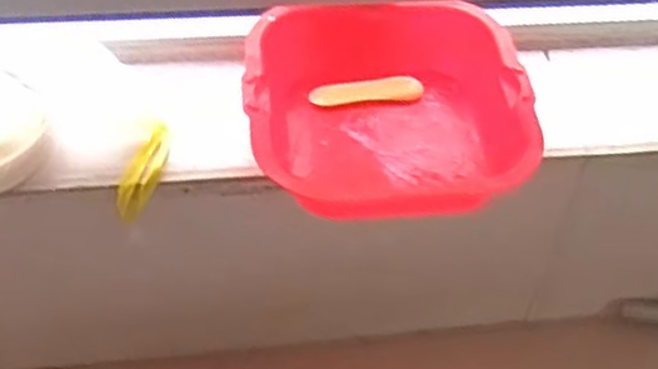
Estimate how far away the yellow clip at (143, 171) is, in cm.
58.0
